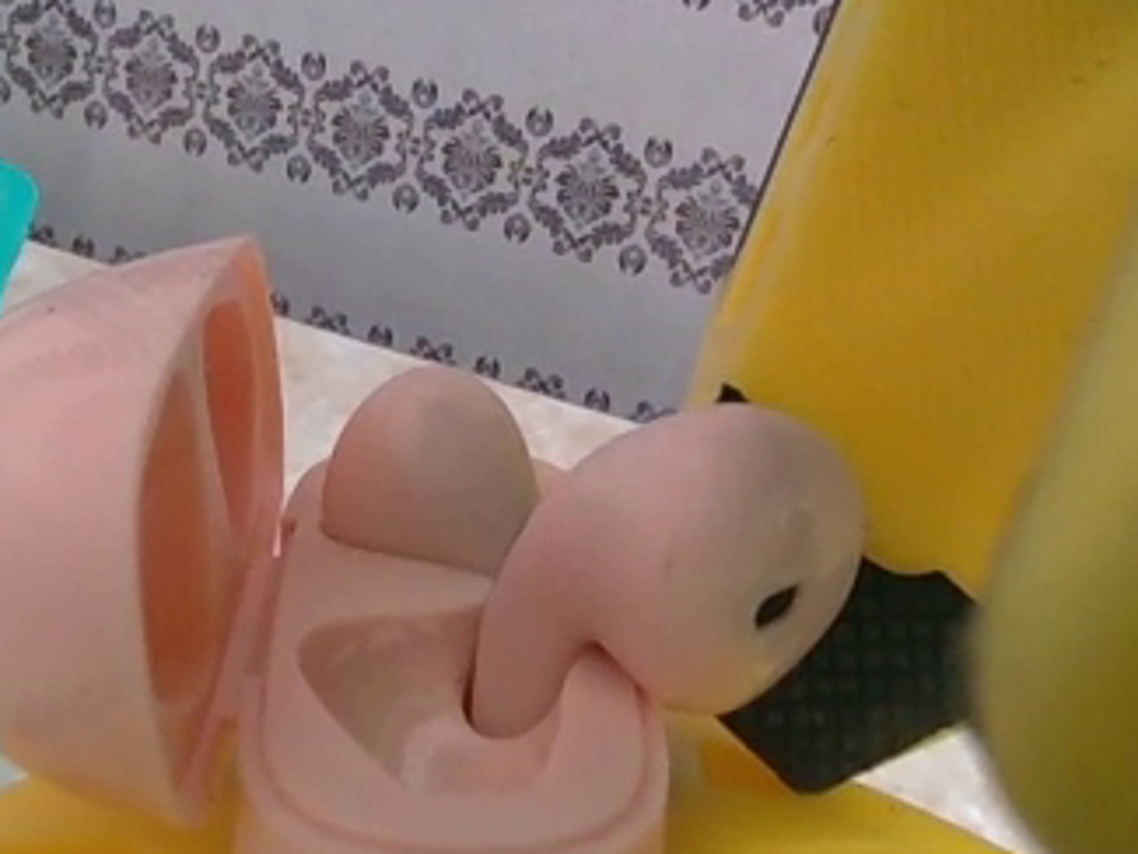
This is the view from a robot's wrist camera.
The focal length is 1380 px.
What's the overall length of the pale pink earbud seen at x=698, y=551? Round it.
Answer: 0.02 meters.
